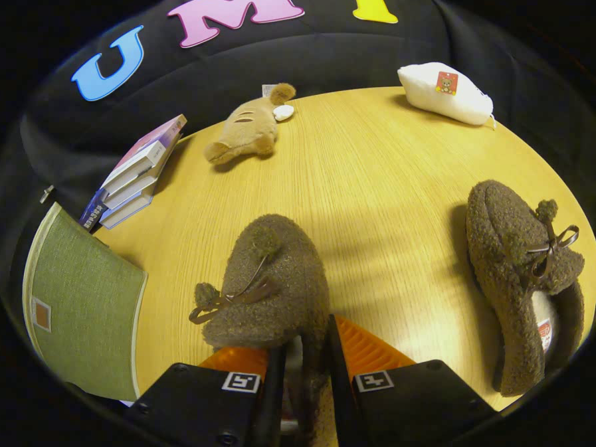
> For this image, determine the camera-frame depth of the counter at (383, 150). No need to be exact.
27 centimeters.
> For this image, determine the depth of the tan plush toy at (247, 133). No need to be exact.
32 centimeters.
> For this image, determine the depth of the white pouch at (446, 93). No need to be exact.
23 centimeters.
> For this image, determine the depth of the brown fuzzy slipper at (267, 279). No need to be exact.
12 centimeters.
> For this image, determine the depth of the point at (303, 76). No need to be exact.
50 centimeters.
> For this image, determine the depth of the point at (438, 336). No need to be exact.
12 centimeters.
